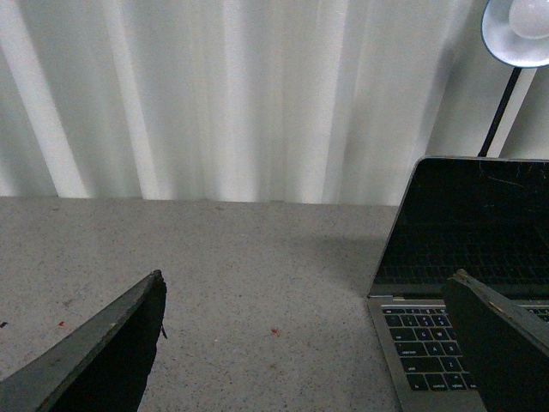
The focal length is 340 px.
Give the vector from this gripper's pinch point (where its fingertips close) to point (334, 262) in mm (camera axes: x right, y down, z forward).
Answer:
(74, 53, 383)

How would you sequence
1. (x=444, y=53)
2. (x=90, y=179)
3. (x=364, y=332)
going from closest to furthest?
(x=364, y=332)
(x=444, y=53)
(x=90, y=179)

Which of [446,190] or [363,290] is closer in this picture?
[446,190]

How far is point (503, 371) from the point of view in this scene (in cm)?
7.7

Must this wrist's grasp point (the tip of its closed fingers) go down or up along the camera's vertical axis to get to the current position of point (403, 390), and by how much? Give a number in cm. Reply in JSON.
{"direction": "down", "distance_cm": 15.2}

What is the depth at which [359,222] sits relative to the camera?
0.58m

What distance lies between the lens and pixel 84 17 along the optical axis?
1.505ft

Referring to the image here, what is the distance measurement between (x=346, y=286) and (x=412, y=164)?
27.0 centimetres

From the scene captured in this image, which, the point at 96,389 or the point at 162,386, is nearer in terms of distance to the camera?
the point at 96,389

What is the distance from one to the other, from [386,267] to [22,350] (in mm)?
392

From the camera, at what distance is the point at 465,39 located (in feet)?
1.57

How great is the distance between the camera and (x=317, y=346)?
36.8 cm

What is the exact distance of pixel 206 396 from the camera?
12.42 inches

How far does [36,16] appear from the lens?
45.0cm

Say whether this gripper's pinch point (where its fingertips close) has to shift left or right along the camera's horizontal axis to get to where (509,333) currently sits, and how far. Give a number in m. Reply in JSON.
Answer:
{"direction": "right", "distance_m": 0.042}

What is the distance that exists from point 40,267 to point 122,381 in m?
0.47

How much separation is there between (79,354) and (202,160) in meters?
0.55

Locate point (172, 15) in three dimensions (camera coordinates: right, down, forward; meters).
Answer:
(-0.137, -0.265, 0.458)

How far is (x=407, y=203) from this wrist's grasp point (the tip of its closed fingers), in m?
0.25

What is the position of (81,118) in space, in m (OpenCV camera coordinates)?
(-0.307, -0.148, 0.539)

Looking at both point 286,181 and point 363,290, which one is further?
point 286,181

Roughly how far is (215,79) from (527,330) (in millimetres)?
507

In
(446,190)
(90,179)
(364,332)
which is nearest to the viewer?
(446,190)

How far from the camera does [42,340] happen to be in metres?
0.36

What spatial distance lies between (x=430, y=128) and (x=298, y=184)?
9.34 inches

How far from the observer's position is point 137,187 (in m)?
0.61

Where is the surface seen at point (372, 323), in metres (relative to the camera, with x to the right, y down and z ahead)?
(0.115, 0.130, 0.397)
